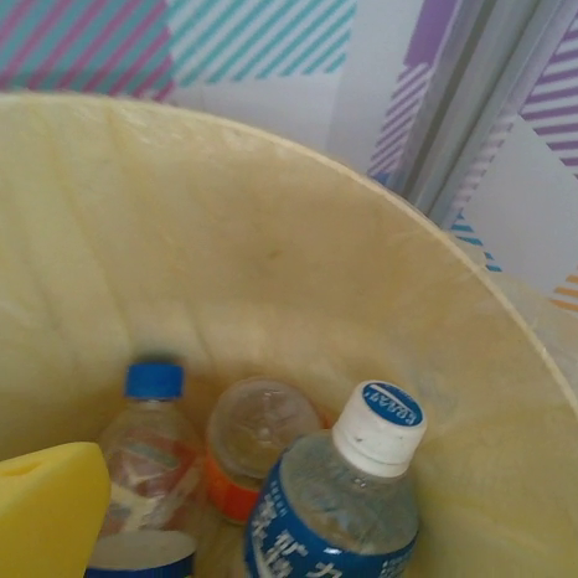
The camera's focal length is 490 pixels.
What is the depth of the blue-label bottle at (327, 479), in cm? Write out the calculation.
True span ~ 5.6 cm
Edge pixels: (270, 475), (413, 486)
Apparent span = sqrt((413 - 270)**2 + (486 - 475)**2) = 143 px
Depth = focal length * true span / apparent span = 490 * 5.6 / 143 = 19.2 cm
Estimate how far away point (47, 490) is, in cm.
7.6
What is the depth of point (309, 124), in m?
0.283
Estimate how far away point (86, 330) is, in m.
0.231
